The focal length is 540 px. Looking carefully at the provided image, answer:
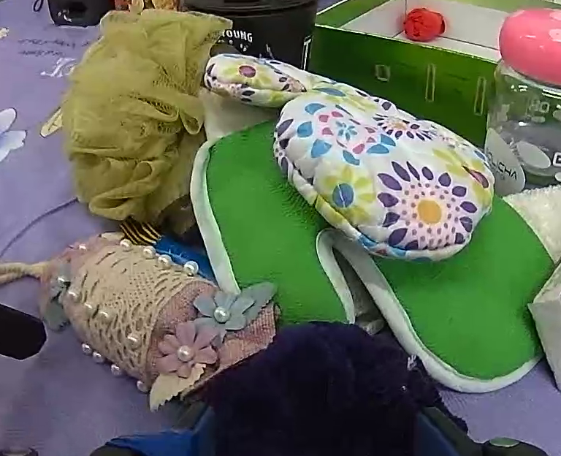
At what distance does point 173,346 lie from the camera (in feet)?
0.59

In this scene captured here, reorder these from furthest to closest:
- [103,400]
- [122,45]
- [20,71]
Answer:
[20,71] → [122,45] → [103,400]

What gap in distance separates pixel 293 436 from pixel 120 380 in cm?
9.4

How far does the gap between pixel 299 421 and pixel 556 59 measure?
19.6cm

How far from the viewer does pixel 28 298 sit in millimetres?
256

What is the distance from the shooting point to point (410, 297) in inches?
7.86

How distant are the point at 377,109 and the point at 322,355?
0.387 ft

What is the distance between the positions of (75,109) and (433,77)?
0.23m

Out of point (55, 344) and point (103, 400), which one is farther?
point (55, 344)

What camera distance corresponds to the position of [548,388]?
0.20 m

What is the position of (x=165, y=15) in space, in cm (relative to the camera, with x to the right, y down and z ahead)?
(-6.1, -11.1, 26.7)

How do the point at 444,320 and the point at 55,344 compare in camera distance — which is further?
the point at 55,344

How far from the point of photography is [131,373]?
19.5 cm

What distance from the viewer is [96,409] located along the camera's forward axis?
0.20 meters

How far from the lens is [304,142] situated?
7.65 inches

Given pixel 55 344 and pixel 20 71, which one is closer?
pixel 55 344

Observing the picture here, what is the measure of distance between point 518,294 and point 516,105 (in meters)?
0.10

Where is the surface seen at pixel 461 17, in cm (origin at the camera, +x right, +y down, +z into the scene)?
(18.0, -22.0, 51.1)

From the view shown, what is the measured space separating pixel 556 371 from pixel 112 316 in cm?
17.6

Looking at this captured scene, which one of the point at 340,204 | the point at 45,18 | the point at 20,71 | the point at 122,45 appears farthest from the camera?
the point at 45,18

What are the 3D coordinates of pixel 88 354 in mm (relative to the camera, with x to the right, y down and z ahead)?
(-85, 53, 225)

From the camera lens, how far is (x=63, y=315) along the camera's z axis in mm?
239

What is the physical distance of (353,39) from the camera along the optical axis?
0.38 meters
